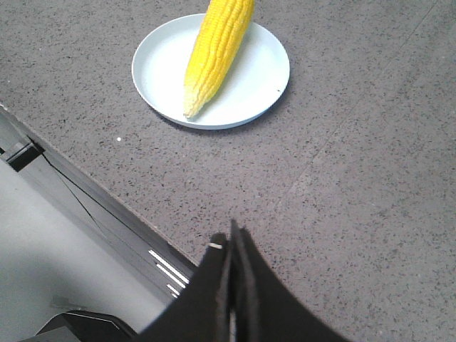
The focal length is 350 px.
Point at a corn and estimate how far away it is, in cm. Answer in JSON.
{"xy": [226, 19], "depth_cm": 39.8}
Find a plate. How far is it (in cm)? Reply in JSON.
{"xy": [257, 78], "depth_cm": 42.4}
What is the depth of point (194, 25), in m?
0.459
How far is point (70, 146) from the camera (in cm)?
37.1
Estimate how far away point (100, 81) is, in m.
0.421
